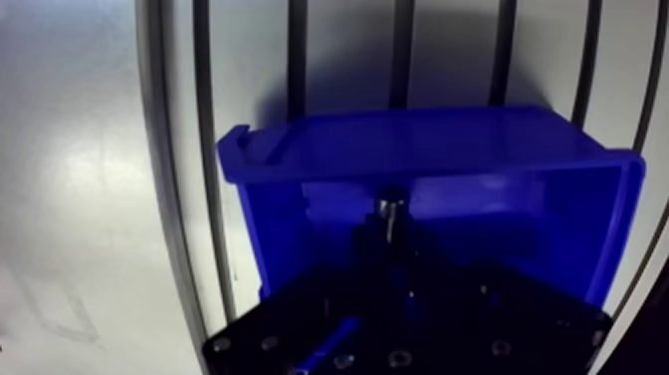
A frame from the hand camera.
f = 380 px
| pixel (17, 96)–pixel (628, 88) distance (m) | 0.374 |
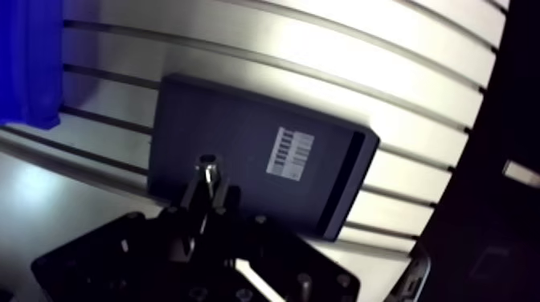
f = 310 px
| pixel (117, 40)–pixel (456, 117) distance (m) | 0.371 |
